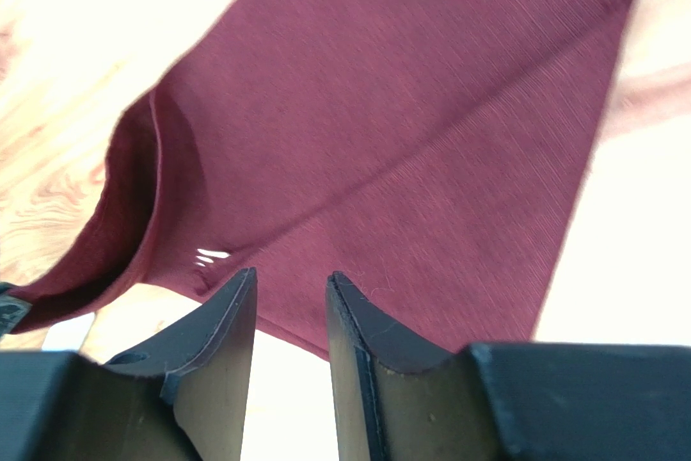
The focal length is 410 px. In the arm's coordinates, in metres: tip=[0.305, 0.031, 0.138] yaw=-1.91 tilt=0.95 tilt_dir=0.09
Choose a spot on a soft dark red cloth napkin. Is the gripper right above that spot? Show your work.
Soft dark red cloth napkin: pixel (357, 141)
Where the gripper would land: (393, 248)
Gap right in the picture: about -0.024 m
Gap up in the picture: about 0.067 m
Picture right, in the arm's axes = (cos(yaw), sin(yaw)) = (cos(-1.91), sin(-1.91)) = (-0.333, -0.943)
Picture up, in the arm's axes = (-sin(yaw), cos(yaw)) = (0.943, -0.333)
Move = gap right * picture right + gap up * picture up = -0.024 * (-0.333, -0.943) + 0.067 * (0.943, -0.333) = (0.071, 0.000) m
New position = tip + move = (0.305, 0.031) + (0.071, 0.000) = (0.376, 0.031) m
Length of the move = sqrt(0.071^2 + 0.000^2) = 0.071 m
Lined up (within 0.02 m)? 0.071 >= 0.02, so no
